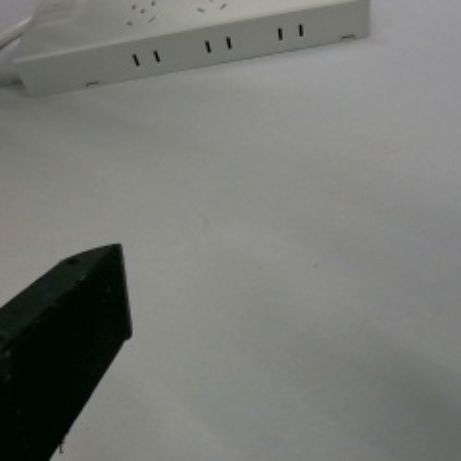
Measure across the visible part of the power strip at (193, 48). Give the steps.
True size ≈ 17.3 cm
Endpoints: (18, 48), (308, 48)
Size in the image = 308 - 18 = 290 px
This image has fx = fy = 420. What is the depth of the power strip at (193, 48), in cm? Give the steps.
Depth = focal length · true size / size in the image = 420 · 17.3 / 290 = 25.1 cm
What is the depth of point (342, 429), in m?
0.121
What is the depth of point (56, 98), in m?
0.252
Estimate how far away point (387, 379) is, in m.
0.128
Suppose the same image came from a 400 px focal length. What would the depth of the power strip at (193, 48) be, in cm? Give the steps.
Depth = focal length · true size / size in the image = 400 · 17.3 / 290 = 23.9 cm
